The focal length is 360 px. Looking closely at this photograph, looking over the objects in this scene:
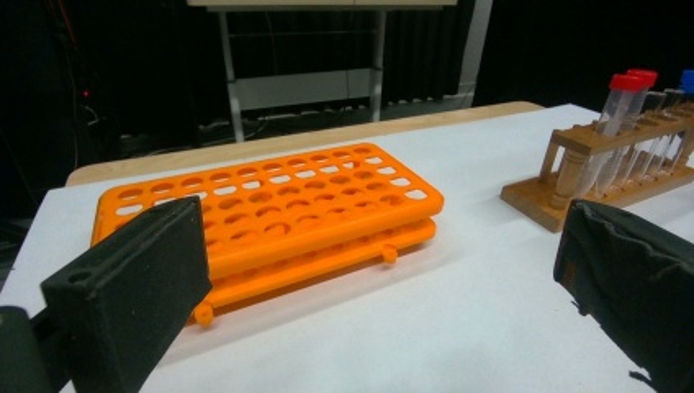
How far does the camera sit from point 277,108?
2242mm

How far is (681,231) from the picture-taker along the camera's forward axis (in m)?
0.331

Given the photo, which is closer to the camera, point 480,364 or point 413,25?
point 480,364

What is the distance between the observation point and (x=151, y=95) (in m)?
1.620

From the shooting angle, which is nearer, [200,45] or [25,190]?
[25,190]

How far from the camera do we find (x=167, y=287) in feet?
0.236

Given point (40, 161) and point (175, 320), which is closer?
point (175, 320)

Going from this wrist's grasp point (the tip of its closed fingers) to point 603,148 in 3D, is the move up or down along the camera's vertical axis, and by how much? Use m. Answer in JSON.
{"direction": "up", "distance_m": 0.047}

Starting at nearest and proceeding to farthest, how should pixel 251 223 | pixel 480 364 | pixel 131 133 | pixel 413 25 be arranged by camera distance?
pixel 480 364
pixel 251 223
pixel 131 133
pixel 413 25

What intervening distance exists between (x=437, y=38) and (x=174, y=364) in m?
2.625

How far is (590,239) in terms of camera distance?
7.7 centimetres

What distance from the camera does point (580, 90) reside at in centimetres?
112.0

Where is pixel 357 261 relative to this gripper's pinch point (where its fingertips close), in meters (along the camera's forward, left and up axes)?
(0.150, 0.002, -0.040)

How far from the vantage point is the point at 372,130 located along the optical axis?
0.581 meters

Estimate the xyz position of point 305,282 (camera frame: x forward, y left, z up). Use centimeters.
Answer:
(26.4, 3.1, -6.3)

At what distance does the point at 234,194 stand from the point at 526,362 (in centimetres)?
23.0

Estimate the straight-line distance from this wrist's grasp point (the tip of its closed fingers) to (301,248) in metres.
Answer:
0.131

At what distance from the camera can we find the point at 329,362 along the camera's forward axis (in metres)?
0.210

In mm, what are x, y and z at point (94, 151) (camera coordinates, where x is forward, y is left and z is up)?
(1339, 961, 174)

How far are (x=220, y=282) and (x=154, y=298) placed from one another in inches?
6.57

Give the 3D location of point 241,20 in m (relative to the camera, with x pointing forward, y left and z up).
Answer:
(1.749, 0.522, 0.874)

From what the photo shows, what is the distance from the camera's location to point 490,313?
0.801ft

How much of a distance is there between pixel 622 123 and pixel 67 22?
6.746 ft

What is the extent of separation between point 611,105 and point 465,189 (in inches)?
5.79

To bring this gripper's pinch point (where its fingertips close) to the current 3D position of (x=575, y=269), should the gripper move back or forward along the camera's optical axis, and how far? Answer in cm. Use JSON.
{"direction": "back", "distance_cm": 3.2}

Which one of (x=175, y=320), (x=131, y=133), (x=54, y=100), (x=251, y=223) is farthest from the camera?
(x=131, y=133)

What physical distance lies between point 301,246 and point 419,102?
2564mm
